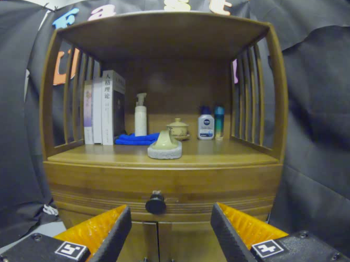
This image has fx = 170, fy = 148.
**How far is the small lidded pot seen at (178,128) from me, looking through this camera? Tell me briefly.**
Approximately 57.9 cm.

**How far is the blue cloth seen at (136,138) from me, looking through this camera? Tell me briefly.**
Approximately 51.1 cm.

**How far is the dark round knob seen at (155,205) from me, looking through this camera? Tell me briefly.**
Approximately 27.1 cm.

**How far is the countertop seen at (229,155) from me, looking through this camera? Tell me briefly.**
Approximately 38.4 cm.

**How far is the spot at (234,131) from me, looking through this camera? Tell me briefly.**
Approximately 61.7 cm.

